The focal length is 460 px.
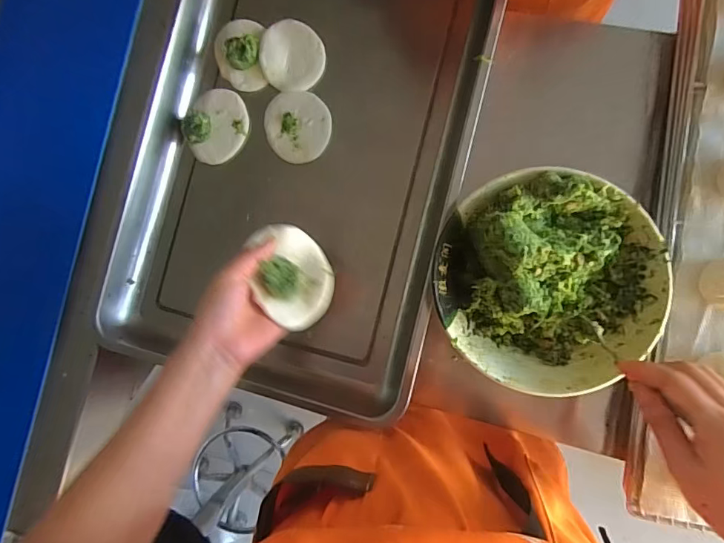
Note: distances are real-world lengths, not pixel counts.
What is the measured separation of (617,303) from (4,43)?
765 millimetres

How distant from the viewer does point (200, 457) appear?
123.9 cm

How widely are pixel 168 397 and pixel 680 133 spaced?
555 millimetres

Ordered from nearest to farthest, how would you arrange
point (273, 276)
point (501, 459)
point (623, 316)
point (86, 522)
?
point (86, 522), point (273, 276), point (623, 316), point (501, 459)

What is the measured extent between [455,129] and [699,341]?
32.8 centimetres

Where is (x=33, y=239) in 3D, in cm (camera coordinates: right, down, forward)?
(-49.4, -4.9, 68.0)

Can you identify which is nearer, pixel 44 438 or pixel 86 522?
pixel 86 522

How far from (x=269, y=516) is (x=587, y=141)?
1.821 feet

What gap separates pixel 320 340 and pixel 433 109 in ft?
1.013

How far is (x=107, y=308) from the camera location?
1.794ft

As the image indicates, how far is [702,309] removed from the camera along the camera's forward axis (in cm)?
46.9

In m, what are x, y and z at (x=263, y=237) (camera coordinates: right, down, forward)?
(-0.092, -0.033, 0.425)

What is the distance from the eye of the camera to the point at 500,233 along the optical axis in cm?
42.8

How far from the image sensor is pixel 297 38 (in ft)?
1.803

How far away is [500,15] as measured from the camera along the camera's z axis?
19.49 inches

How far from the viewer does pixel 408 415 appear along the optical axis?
56.6cm

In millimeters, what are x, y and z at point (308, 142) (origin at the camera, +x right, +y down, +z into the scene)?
(-68, -160, 562)

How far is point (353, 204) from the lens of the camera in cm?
57.8

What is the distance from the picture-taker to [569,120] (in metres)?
0.587

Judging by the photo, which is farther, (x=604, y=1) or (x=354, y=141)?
(x=604, y=1)

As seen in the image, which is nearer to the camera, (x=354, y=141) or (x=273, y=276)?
(x=273, y=276)

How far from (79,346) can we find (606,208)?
60.9cm

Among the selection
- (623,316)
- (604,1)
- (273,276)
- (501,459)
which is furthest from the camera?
(604,1)
